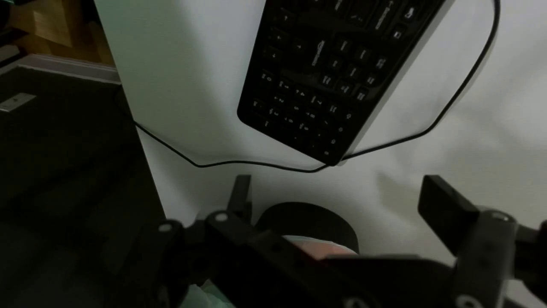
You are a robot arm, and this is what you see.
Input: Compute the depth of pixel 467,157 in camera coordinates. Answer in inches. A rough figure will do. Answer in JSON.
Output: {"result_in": 14}
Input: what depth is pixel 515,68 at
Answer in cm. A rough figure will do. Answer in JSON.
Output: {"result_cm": 28}
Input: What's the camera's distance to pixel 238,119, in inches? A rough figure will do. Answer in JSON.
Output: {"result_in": 16}
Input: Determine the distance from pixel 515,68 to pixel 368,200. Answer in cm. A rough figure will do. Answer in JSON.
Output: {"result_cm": 22}
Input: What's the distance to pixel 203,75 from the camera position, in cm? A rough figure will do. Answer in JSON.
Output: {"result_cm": 37}
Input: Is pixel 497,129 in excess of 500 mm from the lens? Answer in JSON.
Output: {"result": false}
